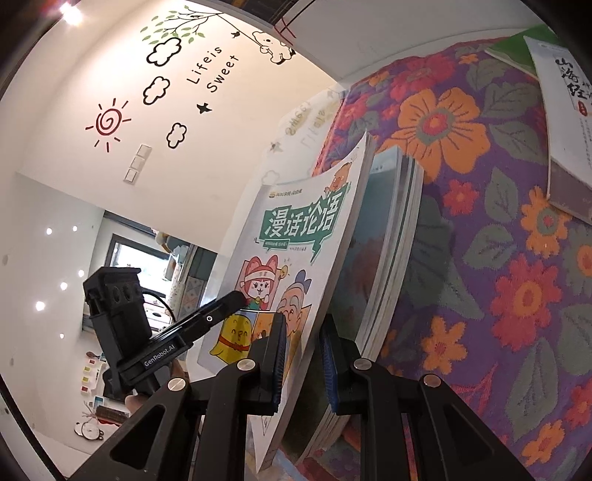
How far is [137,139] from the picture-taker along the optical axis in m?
0.984

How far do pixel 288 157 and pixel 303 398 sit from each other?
0.413 meters

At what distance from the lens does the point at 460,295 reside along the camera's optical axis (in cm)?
10.6

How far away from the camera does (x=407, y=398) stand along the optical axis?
62 mm

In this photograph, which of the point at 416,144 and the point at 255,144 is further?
the point at 255,144

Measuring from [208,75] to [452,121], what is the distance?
1704mm

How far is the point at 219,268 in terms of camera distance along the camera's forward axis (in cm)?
51.1

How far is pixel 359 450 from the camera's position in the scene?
112 mm

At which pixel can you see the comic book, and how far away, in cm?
[296,222], 18.9 cm

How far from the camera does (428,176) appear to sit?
14.7cm

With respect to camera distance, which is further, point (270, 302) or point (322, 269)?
point (270, 302)

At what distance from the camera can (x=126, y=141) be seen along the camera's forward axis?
0.949 m

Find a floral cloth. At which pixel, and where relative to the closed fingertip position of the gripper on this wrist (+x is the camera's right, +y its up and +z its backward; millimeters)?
[481,259], offset (104, 38, 28)

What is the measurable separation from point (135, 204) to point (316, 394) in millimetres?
1439

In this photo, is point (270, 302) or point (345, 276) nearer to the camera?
point (345, 276)

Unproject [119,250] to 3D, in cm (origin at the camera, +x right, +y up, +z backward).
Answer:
(-363.4, 23.4, -358.8)

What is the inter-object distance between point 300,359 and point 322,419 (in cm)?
4.2

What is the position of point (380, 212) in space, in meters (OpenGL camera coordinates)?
(0.049, 0.030, -0.129)

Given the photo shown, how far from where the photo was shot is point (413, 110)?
171mm
